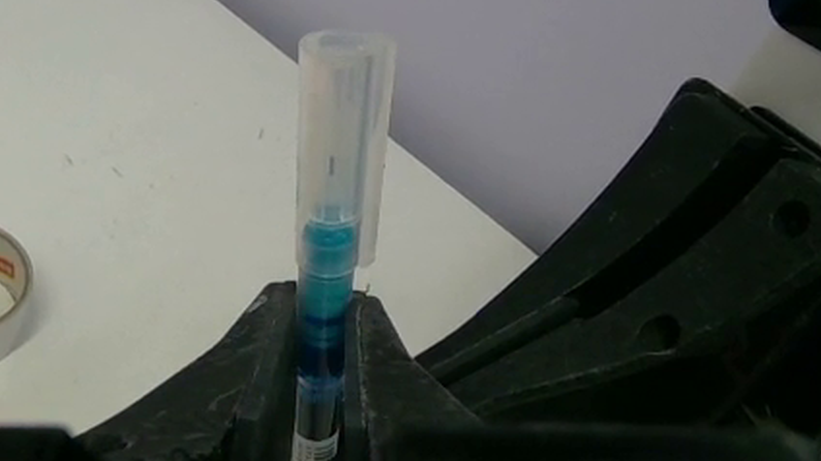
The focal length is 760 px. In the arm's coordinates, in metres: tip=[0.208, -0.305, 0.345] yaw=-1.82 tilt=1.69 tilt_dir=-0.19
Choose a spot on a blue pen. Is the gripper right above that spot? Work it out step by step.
Blue pen: pixel (345, 66)
Where the gripper would land: below the image
Offset right in the image ~ -0.017 m
Offset up in the image ~ 0.000 m
Image right, in the arm's axes = (cos(yaw), sin(yaw)) = (cos(-1.82), sin(-1.82)) = (-0.247, -0.969)
Image up, in the arm's axes = (-sin(yaw), cos(yaw)) = (0.969, -0.247)
Move = offset right * image right + offset up * image up = -0.017 * (-0.247, -0.969) + 0.000 * (0.969, -0.247) = (0.004, 0.016) m
New position = tip + move = (0.208, -0.305) + (0.004, 0.016) = (0.212, -0.289) m
Distance to move = sqrt(0.004**2 + 0.016**2) = 0.016 m
Lined up (within 0.02 m)? 0.016 < 0.02, so yes
